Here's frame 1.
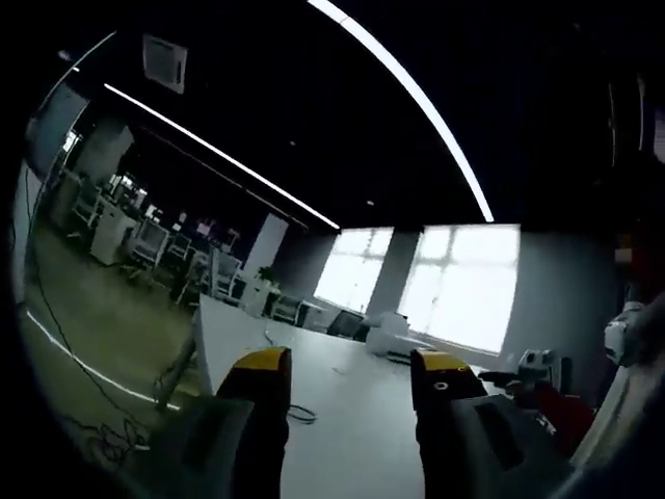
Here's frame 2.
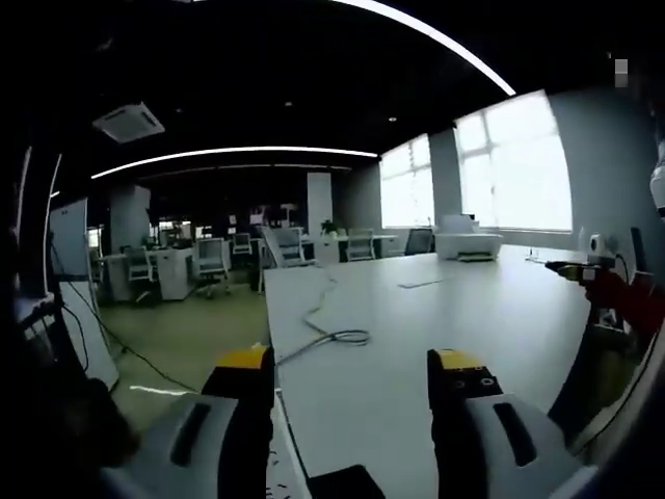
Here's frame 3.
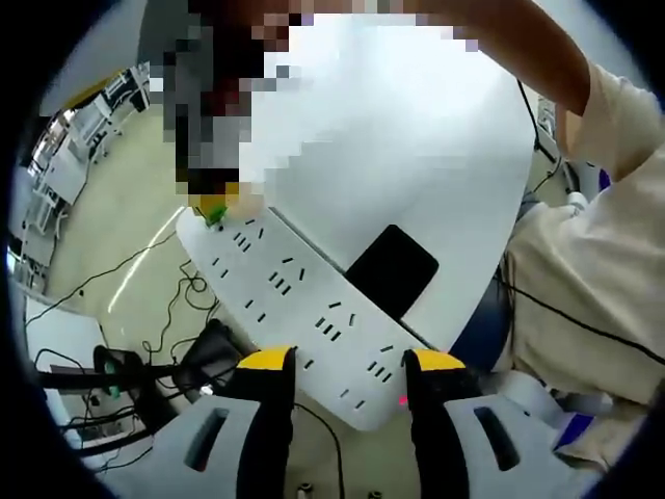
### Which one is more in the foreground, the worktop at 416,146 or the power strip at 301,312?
the power strip

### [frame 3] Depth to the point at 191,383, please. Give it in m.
0.62 m

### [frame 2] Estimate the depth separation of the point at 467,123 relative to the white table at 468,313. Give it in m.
2.13 m

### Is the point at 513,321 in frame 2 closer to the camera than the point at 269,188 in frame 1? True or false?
true

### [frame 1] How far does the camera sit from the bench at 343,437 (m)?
0.27 m

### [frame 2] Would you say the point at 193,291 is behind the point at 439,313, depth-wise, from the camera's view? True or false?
true

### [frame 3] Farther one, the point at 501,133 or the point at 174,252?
the point at 174,252

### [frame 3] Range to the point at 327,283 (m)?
0.13 m

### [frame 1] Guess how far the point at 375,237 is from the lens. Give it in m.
4.45 m

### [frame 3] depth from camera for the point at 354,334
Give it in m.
0.13 m

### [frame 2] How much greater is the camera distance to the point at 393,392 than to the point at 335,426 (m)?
0.05 m

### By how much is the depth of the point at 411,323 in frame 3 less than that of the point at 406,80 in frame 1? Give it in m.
1.08 m

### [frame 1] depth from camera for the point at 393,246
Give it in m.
3.94 m

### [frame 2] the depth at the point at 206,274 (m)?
2.90 m

